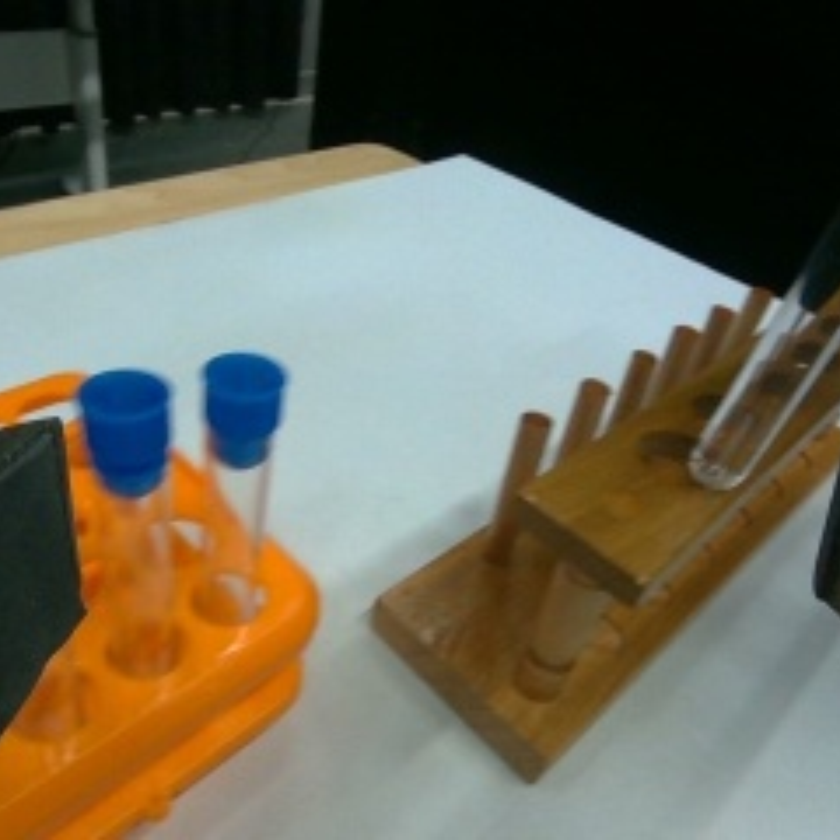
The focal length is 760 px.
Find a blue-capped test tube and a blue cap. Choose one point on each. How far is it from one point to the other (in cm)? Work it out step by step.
Blue-capped test tube: pixel (243, 376), depth: about 14.7 cm
Blue cap: pixel (124, 393), depth: about 13.3 cm
Gap in the image plane: about 1.9 cm
Depth gap = 14.7 - 13.3 = 1.4 cm
Distance = sqrt(gap in the image plane^2 + depth gap^2) = sqrt(1.9^2 + 1.4^2) = 2.4 cm
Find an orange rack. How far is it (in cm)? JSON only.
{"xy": [113, 740], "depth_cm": 15.5}
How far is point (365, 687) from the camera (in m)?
0.226
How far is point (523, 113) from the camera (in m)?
1.201
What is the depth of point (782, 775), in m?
0.223
